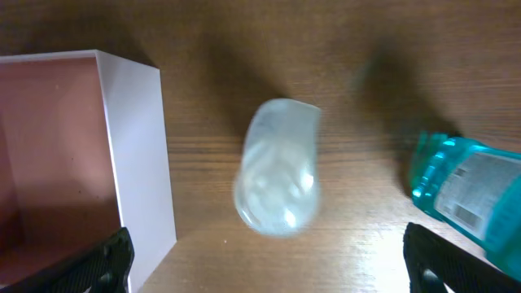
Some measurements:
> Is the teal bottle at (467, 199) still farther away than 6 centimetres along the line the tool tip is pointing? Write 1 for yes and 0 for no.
1
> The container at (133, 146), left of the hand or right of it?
Left.
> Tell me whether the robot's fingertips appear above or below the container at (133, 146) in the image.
Below.
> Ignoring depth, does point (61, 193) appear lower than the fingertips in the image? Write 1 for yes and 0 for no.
0.
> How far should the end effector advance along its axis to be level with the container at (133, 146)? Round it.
12 centimetres.
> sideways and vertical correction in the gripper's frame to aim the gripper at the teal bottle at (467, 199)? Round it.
15 centimetres to the right, 4 centimetres down.
